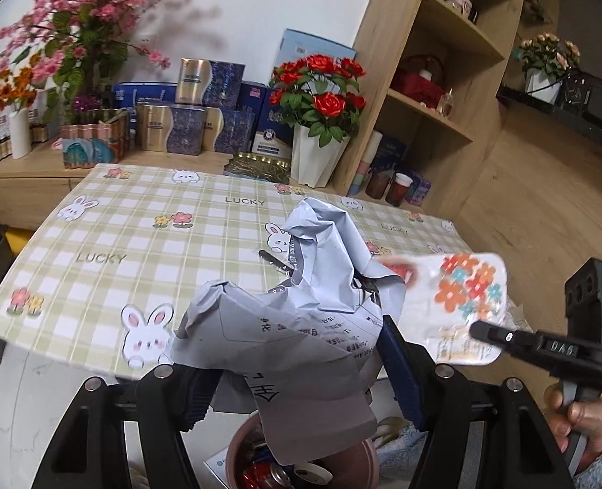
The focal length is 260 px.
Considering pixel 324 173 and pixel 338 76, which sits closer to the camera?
pixel 338 76

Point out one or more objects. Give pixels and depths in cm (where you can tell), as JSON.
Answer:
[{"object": "round reddish-brown bin", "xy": [305, 475], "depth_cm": 40.0}, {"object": "red can", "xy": [266, 479]}]

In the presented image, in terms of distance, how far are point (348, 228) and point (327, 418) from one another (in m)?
0.09

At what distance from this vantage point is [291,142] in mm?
941

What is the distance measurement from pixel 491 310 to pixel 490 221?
0.80m

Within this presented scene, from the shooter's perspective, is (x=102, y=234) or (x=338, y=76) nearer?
(x=102, y=234)

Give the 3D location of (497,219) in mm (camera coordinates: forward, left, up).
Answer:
(758, -716, 95)

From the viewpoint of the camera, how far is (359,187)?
0.87 meters

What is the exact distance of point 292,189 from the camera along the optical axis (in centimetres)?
69.8

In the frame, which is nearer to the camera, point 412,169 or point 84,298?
point 84,298

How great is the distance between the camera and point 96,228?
0.37m

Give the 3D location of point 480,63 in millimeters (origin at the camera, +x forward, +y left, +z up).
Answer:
(648, -689, 710)

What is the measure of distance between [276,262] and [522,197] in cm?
85.6

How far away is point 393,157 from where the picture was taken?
3.461 ft

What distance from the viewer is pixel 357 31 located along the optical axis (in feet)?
2.51

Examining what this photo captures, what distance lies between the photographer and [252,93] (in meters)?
0.79

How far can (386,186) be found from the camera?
2.960 feet

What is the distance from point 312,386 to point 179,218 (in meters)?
0.46
